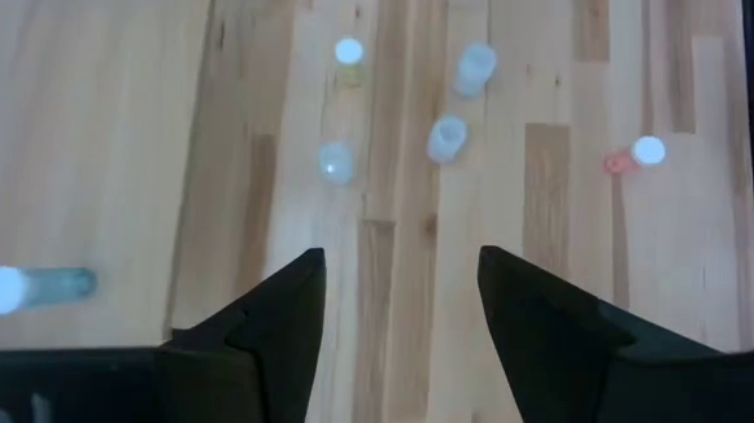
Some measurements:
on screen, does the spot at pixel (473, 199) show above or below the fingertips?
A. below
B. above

B

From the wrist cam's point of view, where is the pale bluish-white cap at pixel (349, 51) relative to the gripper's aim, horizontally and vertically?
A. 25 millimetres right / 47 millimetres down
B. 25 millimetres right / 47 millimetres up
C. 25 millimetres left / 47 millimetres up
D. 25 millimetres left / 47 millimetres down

C

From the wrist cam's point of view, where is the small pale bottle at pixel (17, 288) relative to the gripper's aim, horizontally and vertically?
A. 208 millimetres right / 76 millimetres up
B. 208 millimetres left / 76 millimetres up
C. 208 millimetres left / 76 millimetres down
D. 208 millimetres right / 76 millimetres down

C

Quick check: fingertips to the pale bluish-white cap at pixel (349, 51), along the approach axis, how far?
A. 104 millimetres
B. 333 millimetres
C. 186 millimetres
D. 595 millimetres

B

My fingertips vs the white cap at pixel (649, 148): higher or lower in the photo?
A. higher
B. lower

B

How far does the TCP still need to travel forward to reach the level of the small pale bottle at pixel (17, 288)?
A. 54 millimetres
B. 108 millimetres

B

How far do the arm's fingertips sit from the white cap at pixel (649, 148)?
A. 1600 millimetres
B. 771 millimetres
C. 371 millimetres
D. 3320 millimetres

C

